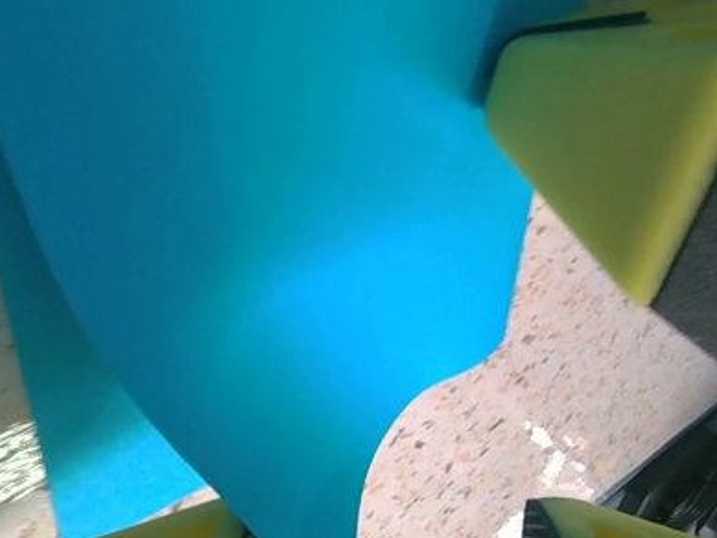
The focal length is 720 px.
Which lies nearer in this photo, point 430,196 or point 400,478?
point 430,196

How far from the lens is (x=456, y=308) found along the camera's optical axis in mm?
142

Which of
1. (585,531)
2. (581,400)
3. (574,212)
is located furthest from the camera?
(581,400)

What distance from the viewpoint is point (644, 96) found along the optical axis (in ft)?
0.284

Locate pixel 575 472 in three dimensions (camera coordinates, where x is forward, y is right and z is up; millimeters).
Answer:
(266, 82, -77)

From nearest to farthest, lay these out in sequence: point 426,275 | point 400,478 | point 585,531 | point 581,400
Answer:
point 585,531 < point 426,275 < point 400,478 < point 581,400

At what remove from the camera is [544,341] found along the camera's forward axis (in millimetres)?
183

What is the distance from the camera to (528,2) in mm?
110

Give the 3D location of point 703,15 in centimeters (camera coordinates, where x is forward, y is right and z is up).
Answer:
(9.9, 4.9, 3.6)

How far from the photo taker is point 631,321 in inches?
8.71

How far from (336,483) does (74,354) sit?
0.204ft

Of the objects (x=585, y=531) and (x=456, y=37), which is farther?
(x=456, y=37)

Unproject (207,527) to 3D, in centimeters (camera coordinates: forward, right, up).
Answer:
(8.0, -1.7, -2.9)

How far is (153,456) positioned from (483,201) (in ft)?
0.228

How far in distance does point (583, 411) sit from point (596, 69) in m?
0.166

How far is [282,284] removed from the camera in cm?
10.6

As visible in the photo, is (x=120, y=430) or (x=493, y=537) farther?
(x=493, y=537)

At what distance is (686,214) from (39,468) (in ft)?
0.288

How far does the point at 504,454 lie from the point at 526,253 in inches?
3.05

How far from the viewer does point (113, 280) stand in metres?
0.086

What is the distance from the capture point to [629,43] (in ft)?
0.295

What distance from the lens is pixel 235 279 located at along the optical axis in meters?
0.099

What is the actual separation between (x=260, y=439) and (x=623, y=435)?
21.5 centimetres
